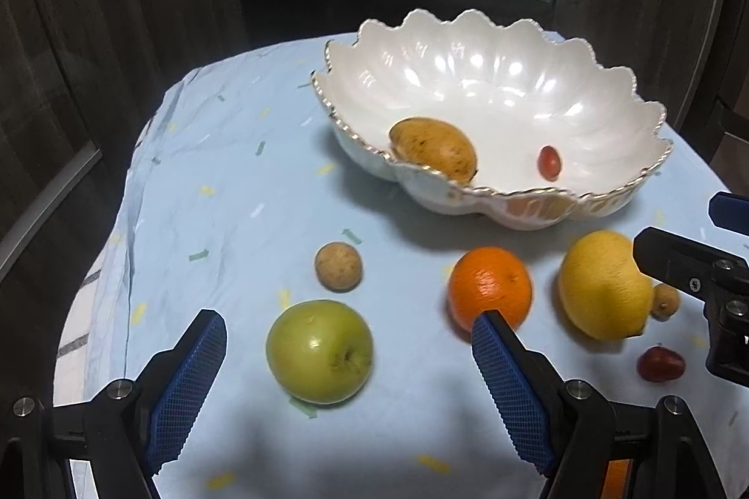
What's the minimum gripper opening that fits around the small brown fruit near (x=338, y=261) in m? Number only.
0.026
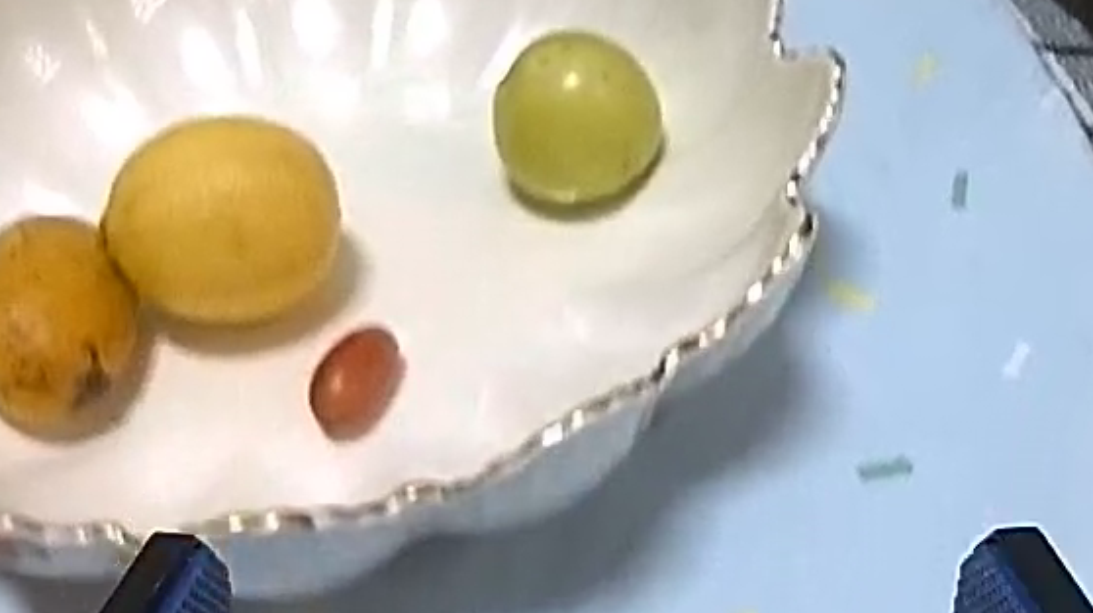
What's the minimum gripper opening that fits around the green-yellow fruit near (x=578, y=106) in m? Number only.
0.046
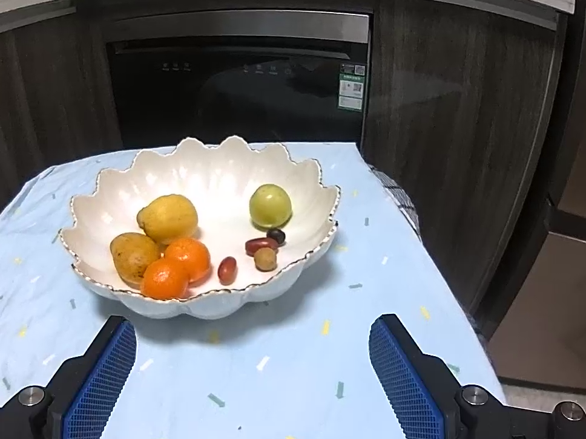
What's the minimum gripper opening that fits around the green fruit near (x=271, y=207) in m? Number only.
0.046
